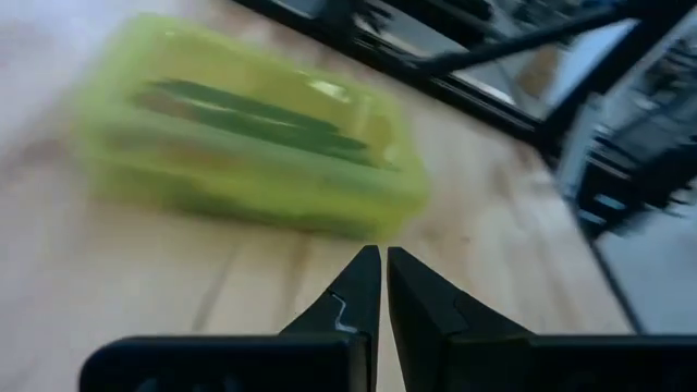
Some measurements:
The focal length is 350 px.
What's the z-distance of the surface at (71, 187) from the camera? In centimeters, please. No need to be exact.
Somewhere near 20 cm.
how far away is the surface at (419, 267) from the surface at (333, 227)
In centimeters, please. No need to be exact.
Approximately 17 cm.
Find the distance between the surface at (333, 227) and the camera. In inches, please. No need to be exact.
Somewhere near 10 in.
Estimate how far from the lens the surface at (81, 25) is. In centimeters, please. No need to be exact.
Roughly 30 cm from the viewpoint.
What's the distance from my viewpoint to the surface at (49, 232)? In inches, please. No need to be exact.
The surface at (49, 232) sits about 7 in away.
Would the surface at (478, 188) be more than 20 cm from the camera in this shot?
yep
